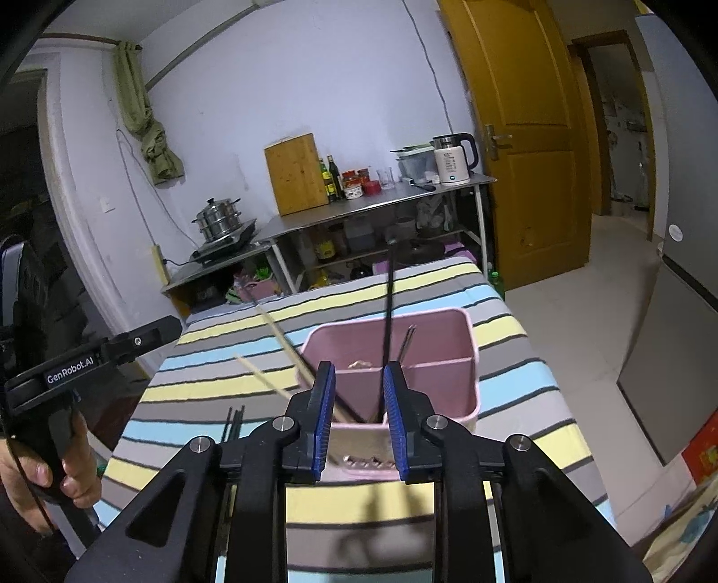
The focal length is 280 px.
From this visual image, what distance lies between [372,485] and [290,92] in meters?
1.77

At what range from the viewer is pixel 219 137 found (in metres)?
1.33

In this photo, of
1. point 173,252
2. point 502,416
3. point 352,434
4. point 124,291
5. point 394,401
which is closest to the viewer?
point 394,401

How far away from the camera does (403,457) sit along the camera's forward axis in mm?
69

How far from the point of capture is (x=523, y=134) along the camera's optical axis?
1.05m

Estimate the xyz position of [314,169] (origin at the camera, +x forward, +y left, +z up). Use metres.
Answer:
(1.424, 0.241, 0.739)

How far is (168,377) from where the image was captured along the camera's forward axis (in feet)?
1.66

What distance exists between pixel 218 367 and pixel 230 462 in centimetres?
50.1

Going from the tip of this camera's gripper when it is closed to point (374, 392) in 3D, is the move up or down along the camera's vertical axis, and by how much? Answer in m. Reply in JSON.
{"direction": "down", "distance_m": 0.044}

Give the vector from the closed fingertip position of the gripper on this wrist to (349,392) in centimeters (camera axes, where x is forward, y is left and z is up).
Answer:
(10.9, 0.8, -4.5)

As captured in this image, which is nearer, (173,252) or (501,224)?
(501,224)

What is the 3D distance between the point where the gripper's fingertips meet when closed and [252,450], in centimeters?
7.1

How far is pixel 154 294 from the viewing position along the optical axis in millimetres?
1224

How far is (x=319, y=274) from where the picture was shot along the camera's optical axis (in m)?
1.67

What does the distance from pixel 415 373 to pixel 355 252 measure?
1.43 metres

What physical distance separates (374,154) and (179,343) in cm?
139.2

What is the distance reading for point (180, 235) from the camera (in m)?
1.51

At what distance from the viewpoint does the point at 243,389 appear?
422mm

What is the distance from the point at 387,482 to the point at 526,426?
16.0 centimetres

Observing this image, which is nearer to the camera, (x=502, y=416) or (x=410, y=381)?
(x=410, y=381)

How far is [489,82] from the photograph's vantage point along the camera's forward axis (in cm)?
92.6

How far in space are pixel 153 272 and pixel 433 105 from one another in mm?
1874

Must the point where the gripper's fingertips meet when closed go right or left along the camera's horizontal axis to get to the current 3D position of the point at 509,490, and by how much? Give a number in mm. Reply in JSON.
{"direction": "right", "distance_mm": 40}

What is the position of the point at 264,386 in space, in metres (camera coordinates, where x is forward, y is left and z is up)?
(0.417, 0.149, -0.139)

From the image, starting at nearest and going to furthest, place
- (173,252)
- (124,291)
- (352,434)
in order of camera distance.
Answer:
(352,434)
(124,291)
(173,252)

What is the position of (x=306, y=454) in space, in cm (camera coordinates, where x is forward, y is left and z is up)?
(6.9, 1.4, -4.4)

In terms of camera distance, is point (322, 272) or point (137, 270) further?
point (322, 272)
